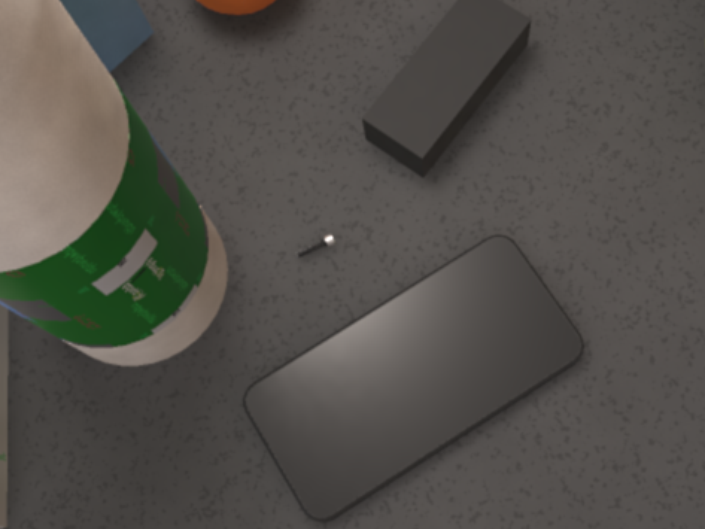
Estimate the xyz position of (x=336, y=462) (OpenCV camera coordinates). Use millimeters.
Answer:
(-7, 88, 439)

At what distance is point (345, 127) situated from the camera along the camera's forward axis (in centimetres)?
49.5

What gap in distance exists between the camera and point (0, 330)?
47.0cm

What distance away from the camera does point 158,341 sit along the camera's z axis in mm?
442

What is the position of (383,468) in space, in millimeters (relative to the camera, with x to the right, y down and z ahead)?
(14, 90, 436)

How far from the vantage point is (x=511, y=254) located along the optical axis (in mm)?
459

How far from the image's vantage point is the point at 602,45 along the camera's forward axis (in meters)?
0.495

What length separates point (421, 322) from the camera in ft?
1.488

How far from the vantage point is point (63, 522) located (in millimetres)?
450

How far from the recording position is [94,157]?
0.304 m

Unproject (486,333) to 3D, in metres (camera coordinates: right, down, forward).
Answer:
(0.061, 0.031, 0.449)

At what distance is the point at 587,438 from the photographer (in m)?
0.440
